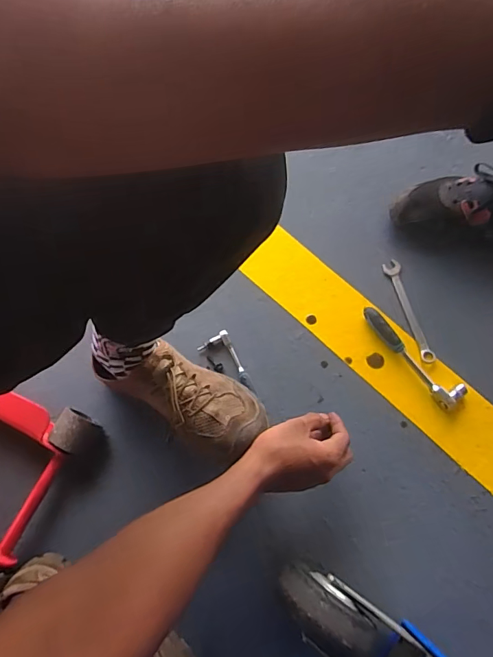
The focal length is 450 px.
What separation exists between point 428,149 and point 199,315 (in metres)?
0.485

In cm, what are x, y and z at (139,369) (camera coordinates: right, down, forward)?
(-13.6, 5.3, 56.7)

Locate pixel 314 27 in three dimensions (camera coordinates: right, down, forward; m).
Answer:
(0.018, -0.079, 0.117)

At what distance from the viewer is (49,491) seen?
63.4 cm

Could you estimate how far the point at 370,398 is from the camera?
2.161 ft

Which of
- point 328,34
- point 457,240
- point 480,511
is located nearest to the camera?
point 328,34

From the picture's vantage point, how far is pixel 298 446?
519 millimetres

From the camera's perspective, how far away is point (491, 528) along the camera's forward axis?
1.943 ft

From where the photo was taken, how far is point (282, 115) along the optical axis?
13.9cm

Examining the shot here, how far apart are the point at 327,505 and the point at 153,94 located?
589mm

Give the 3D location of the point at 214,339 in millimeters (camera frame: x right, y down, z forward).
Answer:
(-49, 16, 686)

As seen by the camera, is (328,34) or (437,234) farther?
(437,234)

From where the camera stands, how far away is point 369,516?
0.610 meters

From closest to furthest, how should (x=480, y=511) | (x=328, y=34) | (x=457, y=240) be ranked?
1. (x=328, y=34)
2. (x=480, y=511)
3. (x=457, y=240)

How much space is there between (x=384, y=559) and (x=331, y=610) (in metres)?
0.150

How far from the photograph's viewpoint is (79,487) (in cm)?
64.0

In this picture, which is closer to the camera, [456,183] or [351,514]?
[351,514]

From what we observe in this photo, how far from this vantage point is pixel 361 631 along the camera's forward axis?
1.563 ft

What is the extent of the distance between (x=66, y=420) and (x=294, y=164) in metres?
0.544

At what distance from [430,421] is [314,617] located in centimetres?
30.9

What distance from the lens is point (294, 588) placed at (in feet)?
1.658

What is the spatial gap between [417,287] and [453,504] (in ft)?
1.067

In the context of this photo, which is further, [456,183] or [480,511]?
[456,183]
